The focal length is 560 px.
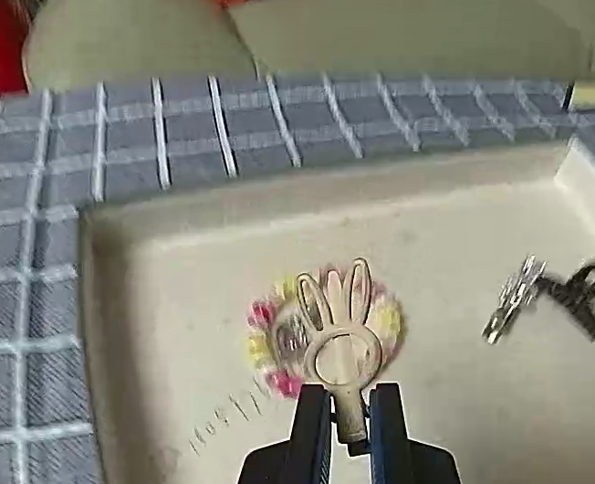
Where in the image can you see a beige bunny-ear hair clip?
(342,331)

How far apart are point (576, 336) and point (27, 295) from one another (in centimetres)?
27.1

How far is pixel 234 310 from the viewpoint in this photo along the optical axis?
253 millimetres

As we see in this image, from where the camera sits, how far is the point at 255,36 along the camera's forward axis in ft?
2.158

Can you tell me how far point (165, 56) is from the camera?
0.544 m

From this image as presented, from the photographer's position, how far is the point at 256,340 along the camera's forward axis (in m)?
0.236

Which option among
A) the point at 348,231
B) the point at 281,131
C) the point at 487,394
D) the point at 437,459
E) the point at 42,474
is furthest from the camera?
the point at 281,131

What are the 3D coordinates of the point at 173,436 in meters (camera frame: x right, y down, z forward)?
(-0.050, 0.075, 0.209)

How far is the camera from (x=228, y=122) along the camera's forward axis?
35.8cm

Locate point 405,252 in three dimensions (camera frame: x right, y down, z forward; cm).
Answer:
(5.5, 0.5, 28.3)

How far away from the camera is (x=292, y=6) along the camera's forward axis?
70.9 centimetres

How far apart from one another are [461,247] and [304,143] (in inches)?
4.71

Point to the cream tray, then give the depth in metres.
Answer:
(155,354), 0.233 metres

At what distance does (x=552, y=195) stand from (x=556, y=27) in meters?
0.530

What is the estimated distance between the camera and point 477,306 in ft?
0.859

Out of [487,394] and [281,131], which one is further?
[281,131]

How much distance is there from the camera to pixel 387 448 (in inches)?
3.57

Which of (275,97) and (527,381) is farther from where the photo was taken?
(275,97)

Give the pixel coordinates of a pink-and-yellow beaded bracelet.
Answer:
(266,341)

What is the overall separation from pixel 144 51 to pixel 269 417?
443mm
